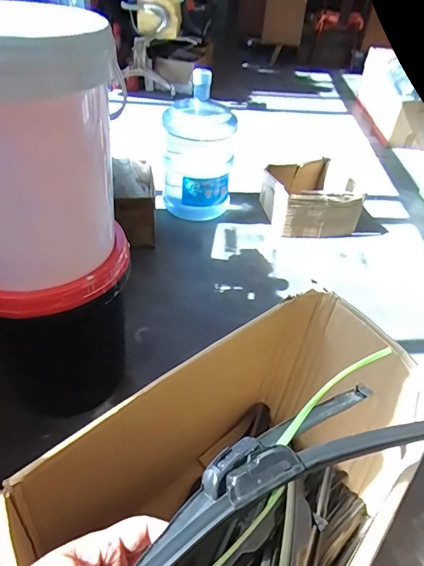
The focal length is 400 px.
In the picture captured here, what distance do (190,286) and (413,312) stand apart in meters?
0.673

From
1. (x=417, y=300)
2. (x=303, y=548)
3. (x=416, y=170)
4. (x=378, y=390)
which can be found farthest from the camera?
(x=416, y=170)

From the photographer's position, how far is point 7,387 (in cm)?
81.1

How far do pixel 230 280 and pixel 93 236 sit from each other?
426mm

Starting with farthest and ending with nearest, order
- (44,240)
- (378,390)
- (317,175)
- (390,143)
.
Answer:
(390,143)
(317,175)
(44,240)
(378,390)

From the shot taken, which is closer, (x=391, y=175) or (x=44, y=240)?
(x=44, y=240)

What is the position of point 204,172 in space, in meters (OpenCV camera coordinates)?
(-0.029, -0.418, 1.507)

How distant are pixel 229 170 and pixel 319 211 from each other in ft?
1.191

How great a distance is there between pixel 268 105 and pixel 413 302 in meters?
1.897

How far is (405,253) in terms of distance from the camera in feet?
4.541

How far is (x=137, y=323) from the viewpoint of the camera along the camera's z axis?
1.035m

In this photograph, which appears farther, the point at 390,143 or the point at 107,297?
the point at 390,143

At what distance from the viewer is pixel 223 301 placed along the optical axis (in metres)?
1.154

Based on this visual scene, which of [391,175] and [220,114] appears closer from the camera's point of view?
[220,114]

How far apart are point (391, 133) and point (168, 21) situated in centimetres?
151.6

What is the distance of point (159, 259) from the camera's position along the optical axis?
4.164ft

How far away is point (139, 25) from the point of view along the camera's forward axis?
7.541 ft

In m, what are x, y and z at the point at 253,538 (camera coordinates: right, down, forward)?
(0.053, 0.322, 0.502)

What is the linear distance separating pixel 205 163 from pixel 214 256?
39.4cm

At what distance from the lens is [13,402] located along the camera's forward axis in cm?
82.0

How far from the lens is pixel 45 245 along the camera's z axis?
3.702 ft

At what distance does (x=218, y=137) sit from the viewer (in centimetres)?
139.1

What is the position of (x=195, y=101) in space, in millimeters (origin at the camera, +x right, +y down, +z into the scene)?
(-55, -588, 1293)
